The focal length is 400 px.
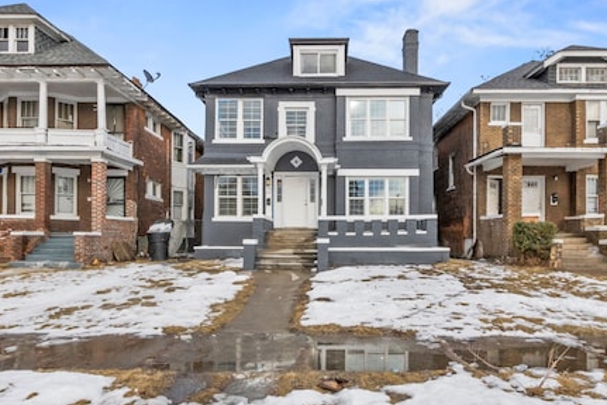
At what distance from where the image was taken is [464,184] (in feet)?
60.9

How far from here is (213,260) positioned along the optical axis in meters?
15.3

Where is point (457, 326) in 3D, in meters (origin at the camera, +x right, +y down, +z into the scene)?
(2.46, 2.00, 6.16)

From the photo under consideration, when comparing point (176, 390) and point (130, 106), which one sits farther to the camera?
point (130, 106)

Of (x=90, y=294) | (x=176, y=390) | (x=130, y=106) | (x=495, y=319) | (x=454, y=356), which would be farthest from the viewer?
(x=130, y=106)

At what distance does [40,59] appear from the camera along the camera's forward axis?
16464 millimetres

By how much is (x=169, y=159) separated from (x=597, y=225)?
69.9 ft

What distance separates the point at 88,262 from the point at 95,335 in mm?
9935

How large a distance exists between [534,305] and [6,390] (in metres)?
8.29

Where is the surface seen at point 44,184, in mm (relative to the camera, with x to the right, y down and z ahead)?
(-10054, -642, 15653)

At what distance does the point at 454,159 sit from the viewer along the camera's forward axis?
20.3 m

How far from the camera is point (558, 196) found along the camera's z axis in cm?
1746

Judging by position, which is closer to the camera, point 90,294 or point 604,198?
point 90,294

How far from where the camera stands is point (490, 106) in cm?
1732

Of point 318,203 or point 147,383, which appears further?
point 318,203

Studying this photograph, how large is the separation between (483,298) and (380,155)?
9368 millimetres

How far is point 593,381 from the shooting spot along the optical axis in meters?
4.01

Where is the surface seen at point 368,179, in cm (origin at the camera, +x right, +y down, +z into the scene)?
(272, -93, 1653)

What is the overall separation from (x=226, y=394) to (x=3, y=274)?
1189 centimetres

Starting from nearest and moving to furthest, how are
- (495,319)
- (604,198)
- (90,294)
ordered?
(495,319)
(90,294)
(604,198)

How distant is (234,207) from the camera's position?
16641 millimetres

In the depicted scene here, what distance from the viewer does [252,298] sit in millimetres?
8660

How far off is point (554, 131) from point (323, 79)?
10323 mm
